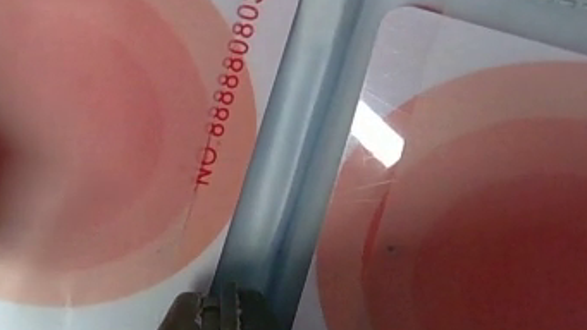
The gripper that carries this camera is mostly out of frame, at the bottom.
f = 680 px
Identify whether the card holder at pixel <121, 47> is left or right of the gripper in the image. Looks like left.
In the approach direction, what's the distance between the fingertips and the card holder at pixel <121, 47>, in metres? Still 0.006 metres.
